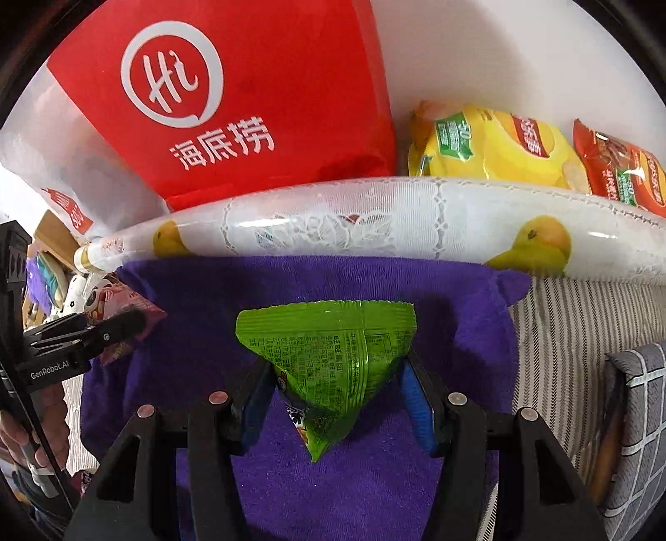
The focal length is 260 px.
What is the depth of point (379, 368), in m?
0.090
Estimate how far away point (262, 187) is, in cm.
17.6
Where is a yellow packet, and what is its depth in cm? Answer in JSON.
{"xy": [475, 141], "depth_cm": 14.4}
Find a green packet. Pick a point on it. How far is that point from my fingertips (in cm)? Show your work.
Where the fingertips would meet: at (340, 353), depth ≈ 12.9 cm
Green packet: at (331, 353), depth ≈ 8.8 cm
Ahead = object depth - fingertip depth = 8.8 - 12.9 = -4.1 cm
Right of the fingertips ≈ -0.3 cm
Down from the fingertips ≈ -1.2 cm
Total distance = √(ahead² + right² + down²) = √((-4.1)² + (-0.3)² + (-1.2)²) = 4.3 cm
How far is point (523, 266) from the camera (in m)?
0.109
